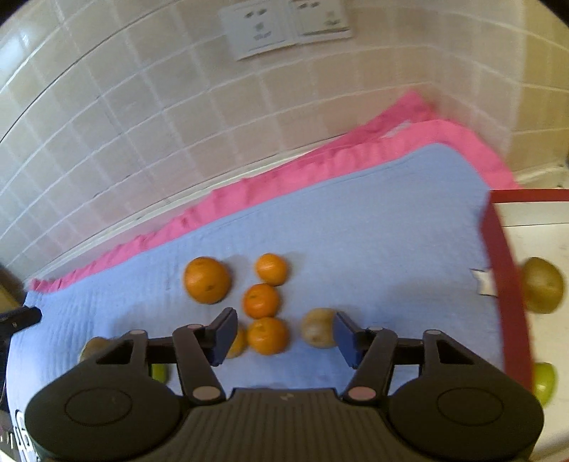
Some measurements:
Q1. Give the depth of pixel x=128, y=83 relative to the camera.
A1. About 10.8 inches

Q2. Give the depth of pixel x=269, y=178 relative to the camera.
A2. About 17.1 inches

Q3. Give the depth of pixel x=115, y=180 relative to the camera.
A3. About 15.2 inches

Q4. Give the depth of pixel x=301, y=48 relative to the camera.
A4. About 11.6 inches

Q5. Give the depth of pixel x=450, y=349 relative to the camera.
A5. About 2.8 inches

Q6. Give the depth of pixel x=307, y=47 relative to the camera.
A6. About 11.7 inches

